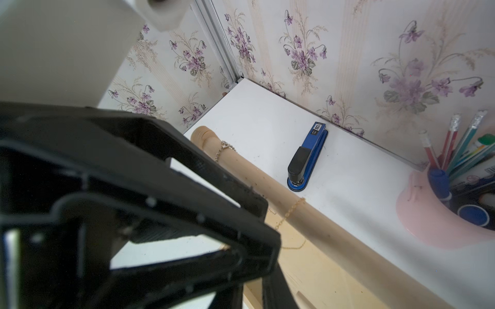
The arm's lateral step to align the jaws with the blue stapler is 10.2 centimetres right.
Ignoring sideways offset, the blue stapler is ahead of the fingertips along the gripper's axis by 23.1 centimetres.
